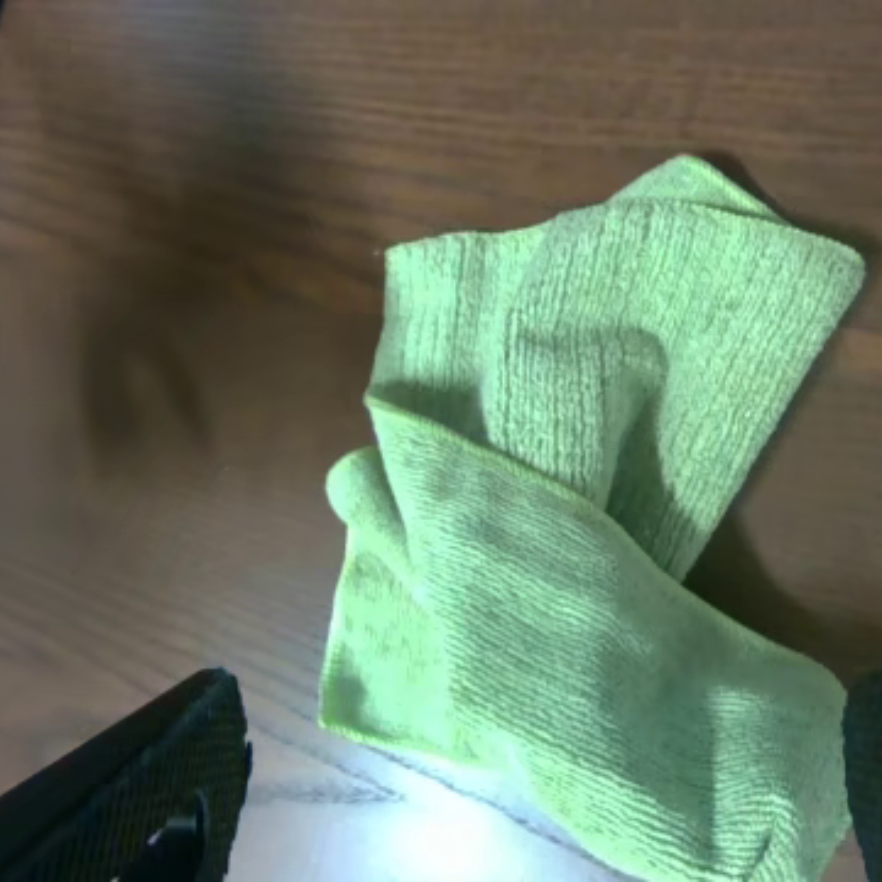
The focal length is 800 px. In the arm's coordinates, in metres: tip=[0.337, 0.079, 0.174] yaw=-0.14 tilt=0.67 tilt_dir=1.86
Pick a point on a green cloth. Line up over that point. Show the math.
Green cloth: pixel (603, 339)
Where the gripper would land: (687, 639)
Offset right in the picture: about -0.029 m
Offset up in the picture: about 0.096 m
Picture right, in the arm's axes = (cos(yaw), sin(yaw)) = (cos(-0.14), sin(-0.14)) = (0.990, -0.140)
Picture up, in the arm's axes = (-sin(yaw), cos(yaw)) = (0.140, 0.990)
Move = offset right * picture right + offset up * picture up = -0.029 * (0.990, -0.140) + 0.096 * (0.140, 0.990) = (-0.015, 0.099) m
Target = tip + move = (0.337, 0.079) + (-0.015, 0.099) = (0.322, 0.178) m
Length of the move = sqrt((-0.015)^2 + 0.099^2) = 0.100 m
Already lined up (within 0.02 m)? 0.100 >= 0.02, so no
